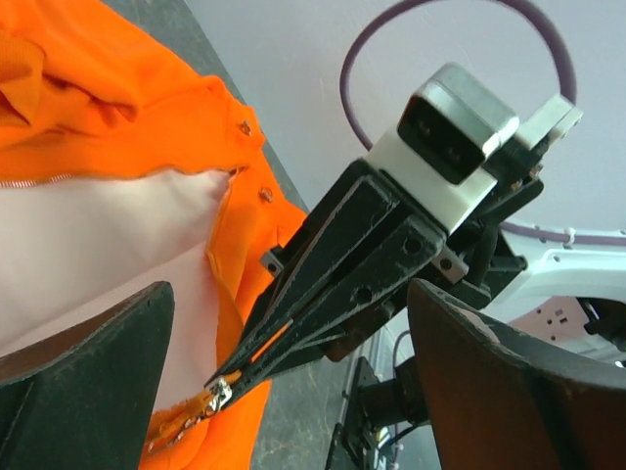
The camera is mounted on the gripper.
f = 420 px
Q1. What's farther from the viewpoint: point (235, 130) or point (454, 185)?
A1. point (235, 130)

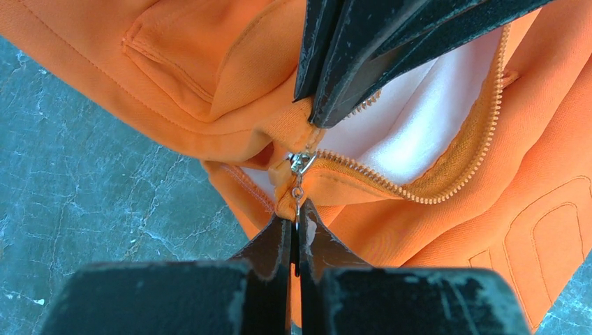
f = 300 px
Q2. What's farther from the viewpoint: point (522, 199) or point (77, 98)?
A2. point (77, 98)

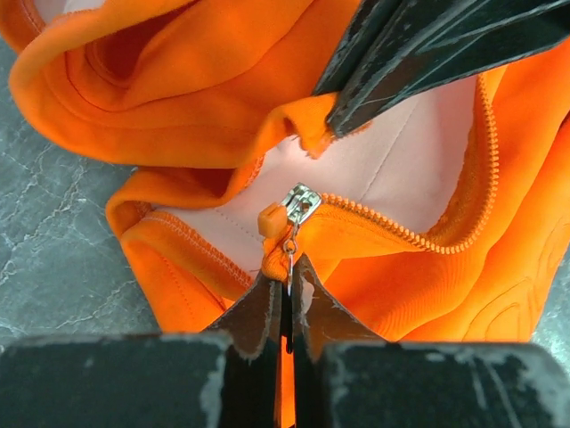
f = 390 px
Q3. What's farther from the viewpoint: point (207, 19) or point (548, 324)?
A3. point (548, 324)

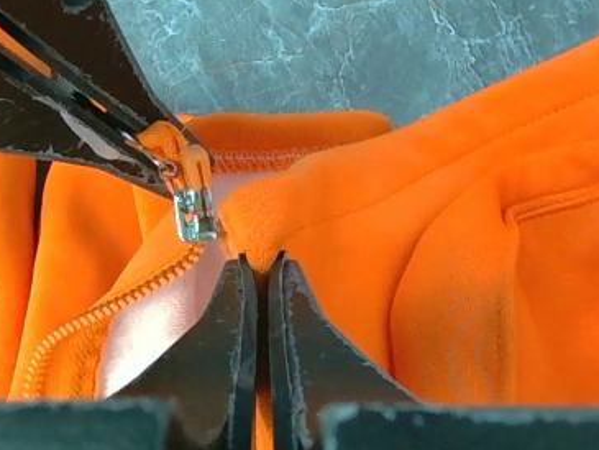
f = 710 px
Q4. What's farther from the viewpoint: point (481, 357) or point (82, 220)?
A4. point (82, 220)

